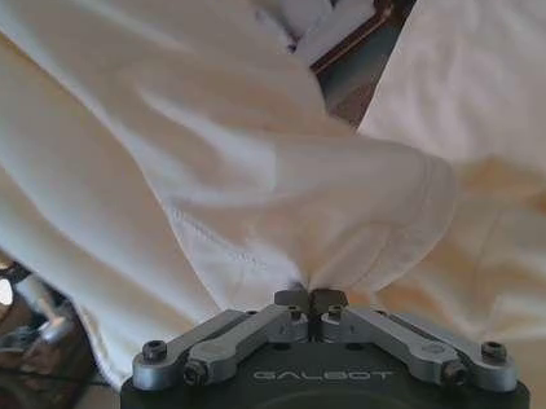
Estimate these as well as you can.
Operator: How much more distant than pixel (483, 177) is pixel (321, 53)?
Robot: By about 262.0 centimeters.
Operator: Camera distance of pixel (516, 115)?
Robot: Looks like 49.8 centimeters.
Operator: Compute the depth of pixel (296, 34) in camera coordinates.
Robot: It's about 351.5 centimeters away.
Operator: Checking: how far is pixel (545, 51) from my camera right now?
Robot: About 52.7 centimeters from the camera.
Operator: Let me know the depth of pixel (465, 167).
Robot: Pixel (465, 167) sits about 51.4 centimeters away.
